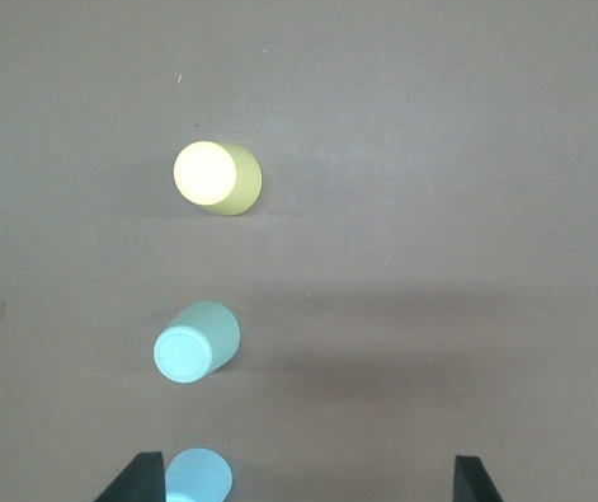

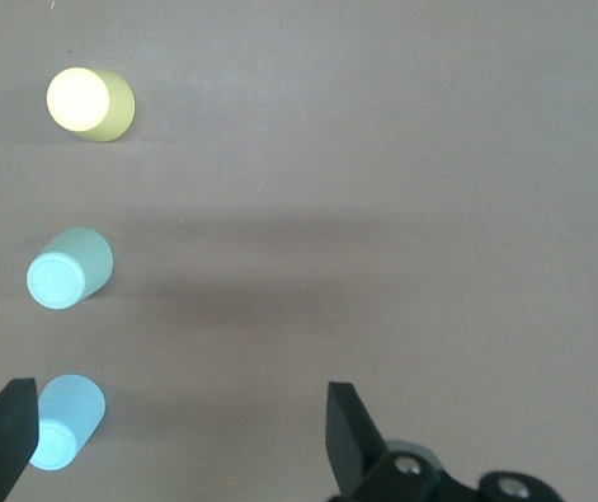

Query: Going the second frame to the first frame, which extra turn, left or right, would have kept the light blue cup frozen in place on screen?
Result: Right.
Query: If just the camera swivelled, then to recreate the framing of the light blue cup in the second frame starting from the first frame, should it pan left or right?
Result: Right.
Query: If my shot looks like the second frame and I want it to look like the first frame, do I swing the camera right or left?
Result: Left.
